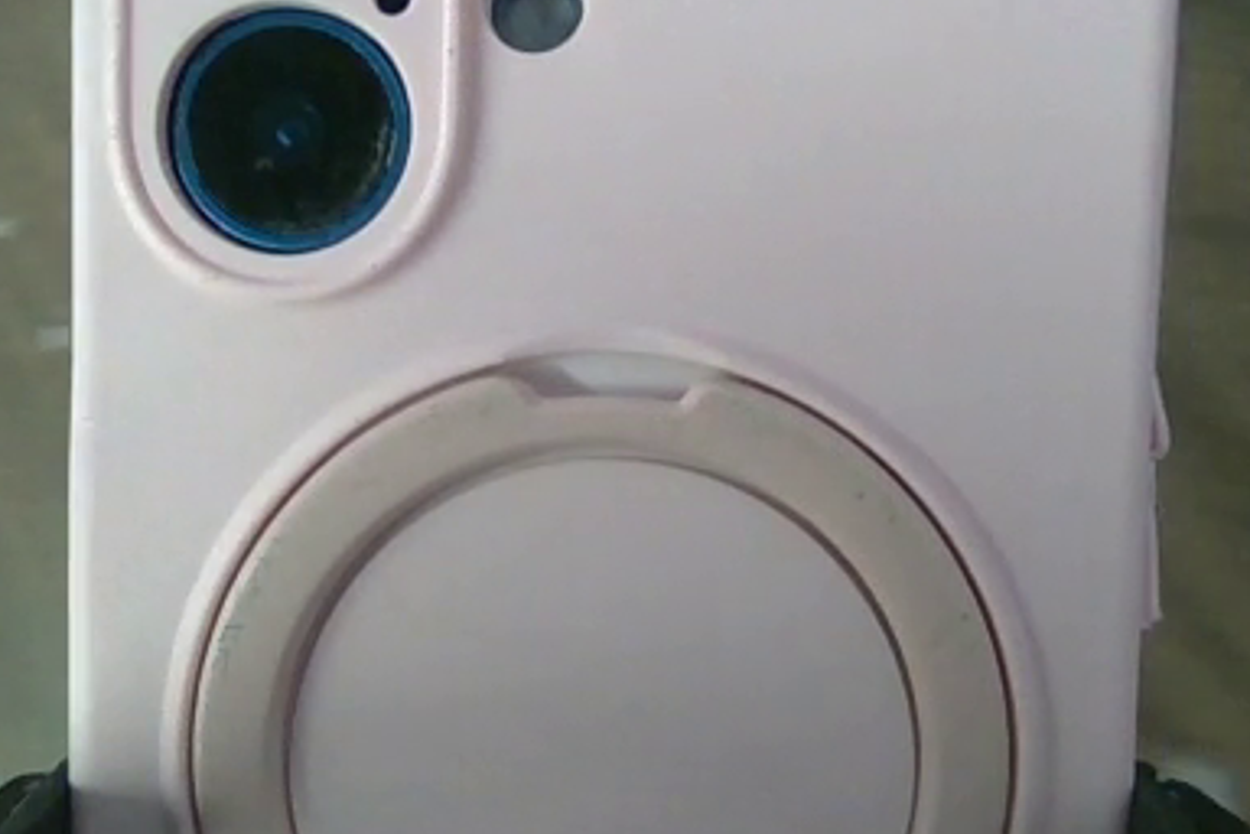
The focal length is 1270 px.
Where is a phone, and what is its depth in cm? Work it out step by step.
Pixel: (626, 53)
Edge pixels: (72, 409), (1149, 417)
Size in the image = √((1149 - 72)² + (417 - 409)²) = 1077 px
Actual size ≈ 7.2 cm
Depth = focal length · actual size / size in the image = 1270 · 7.2 / 1077 = 8.5 cm
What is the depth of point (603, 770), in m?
0.085
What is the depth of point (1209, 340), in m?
0.167
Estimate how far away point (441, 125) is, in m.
0.083
